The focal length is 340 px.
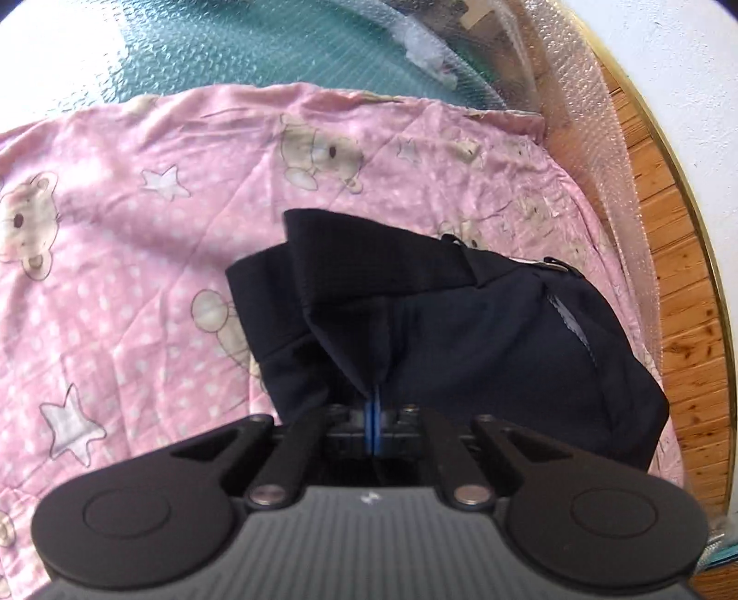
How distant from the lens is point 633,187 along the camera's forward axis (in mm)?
369

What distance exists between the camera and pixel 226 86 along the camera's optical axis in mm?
169

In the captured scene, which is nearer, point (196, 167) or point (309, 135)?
point (196, 167)

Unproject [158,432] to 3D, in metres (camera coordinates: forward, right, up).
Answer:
(0.110, -0.083, -0.047)

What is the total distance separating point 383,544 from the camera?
4.6cm

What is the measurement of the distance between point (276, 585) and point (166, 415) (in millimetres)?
102

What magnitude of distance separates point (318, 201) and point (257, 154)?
0.153 feet

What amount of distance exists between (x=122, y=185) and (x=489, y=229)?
0.937 feet

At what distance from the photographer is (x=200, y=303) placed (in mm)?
136

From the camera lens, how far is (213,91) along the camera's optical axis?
0.536ft

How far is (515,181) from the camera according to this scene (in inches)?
15.22

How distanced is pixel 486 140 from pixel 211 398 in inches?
16.20

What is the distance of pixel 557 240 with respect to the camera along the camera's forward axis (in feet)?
1.344

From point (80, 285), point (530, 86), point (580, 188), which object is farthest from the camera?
point (580, 188)

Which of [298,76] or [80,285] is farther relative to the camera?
[298,76]

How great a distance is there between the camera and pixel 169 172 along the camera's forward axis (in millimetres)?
140

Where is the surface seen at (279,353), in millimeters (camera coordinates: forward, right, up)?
(141, -39, -17)

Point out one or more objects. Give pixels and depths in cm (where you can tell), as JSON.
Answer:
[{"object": "pink sheet", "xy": [139, 231], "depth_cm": 12.0}, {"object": "metal clasp", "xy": [554, 264]}]
